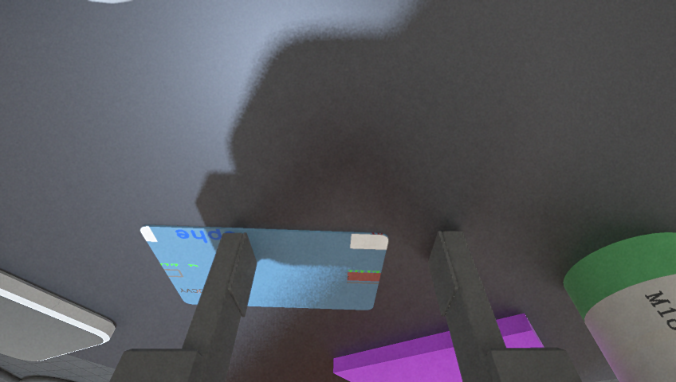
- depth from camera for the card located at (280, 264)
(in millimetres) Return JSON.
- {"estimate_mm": 117}
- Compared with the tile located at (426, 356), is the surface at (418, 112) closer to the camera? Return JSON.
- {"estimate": true}
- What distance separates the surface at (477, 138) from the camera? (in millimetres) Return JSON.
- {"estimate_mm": 79}
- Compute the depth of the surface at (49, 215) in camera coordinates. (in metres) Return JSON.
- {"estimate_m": 0.102}
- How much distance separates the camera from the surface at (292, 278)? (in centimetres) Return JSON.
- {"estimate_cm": 12.4}
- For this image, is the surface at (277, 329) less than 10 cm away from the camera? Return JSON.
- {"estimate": false}
